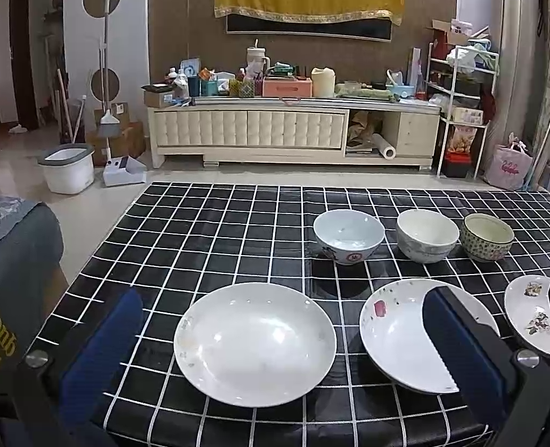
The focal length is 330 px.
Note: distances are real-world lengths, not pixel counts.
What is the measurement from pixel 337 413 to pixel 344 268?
9.82 inches

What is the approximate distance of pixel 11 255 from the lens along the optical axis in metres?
0.528

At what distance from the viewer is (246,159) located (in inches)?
74.50

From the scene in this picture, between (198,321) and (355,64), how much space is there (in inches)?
78.31

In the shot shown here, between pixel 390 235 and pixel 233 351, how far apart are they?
36.6cm

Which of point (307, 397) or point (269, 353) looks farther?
point (269, 353)

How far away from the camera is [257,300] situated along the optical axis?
0.421 meters

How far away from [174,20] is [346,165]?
1.459 meters

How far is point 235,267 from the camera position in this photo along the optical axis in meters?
0.511

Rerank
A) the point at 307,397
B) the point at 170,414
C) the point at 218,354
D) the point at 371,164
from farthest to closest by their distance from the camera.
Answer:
1. the point at 371,164
2. the point at 218,354
3. the point at 307,397
4. the point at 170,414

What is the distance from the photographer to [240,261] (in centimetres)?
52.2

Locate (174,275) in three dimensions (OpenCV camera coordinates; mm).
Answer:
(-153, 81, 484)

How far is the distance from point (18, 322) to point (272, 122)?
1573 mm

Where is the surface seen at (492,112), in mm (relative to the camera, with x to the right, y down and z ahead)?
(1341, -646, 1628)

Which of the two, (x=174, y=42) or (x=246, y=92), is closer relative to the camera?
(x=246, y=92)

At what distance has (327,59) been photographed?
1.890 metres

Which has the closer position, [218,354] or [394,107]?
[218,354]

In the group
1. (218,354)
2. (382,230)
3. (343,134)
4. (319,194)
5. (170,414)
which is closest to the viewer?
(170,414)

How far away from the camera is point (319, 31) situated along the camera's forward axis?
5.786ft

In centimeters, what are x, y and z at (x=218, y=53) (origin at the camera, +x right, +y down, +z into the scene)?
(-36.5, -107.2, 188.2)

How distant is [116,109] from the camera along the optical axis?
5.883 ft

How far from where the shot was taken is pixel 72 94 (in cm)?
193.4

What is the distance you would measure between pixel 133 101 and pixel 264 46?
38.14 inches
